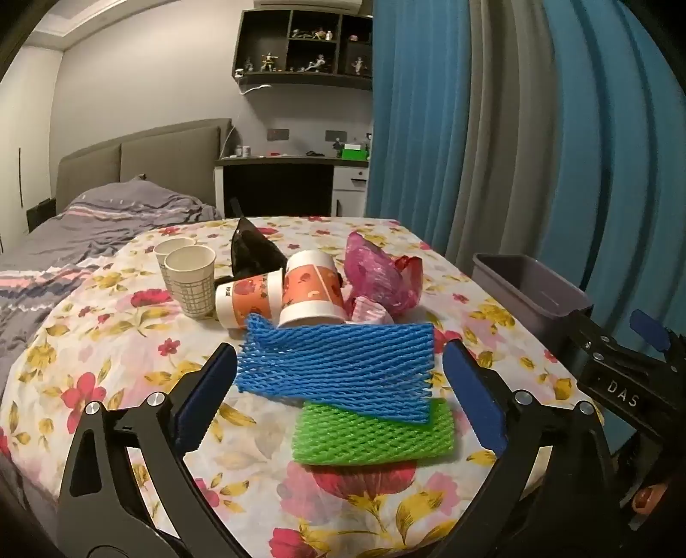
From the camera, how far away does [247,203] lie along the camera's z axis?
173.0 cm

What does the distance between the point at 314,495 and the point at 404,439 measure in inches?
3.10

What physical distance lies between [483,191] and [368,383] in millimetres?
620

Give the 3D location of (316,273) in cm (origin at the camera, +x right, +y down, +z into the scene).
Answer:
(-2.2, 0.0, 25.2)

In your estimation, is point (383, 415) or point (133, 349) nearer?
point (383, 415)

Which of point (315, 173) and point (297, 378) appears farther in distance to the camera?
point (315, 173)

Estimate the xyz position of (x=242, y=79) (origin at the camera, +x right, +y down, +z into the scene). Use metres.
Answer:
(-0.681, -1.358, 1.366)

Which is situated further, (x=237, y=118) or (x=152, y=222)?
(x=237, y=118)

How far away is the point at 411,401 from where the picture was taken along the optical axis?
0.584 feet

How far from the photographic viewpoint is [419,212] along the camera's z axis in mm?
951

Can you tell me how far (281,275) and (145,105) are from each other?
2.32 metres

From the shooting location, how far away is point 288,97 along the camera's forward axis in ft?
5.50

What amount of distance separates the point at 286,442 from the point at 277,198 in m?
1.69

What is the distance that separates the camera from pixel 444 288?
43.3 centimetres

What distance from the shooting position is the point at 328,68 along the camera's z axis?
57.98 inches

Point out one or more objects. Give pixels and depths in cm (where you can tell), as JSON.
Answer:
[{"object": "red wrapper", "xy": [411, 266], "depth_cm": 33.3}, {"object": "blue foam net", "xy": [338, 365]}, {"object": "bed", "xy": [86, 223]}, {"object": "crumpled pink plastic bag", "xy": [377, 274], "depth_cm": 26.3}, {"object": "black bag", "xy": [253, 253], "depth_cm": 30.4}, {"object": "green foam net", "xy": [377, 438]}]

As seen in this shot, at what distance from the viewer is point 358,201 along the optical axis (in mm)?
1584

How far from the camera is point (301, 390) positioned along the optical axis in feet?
0.66
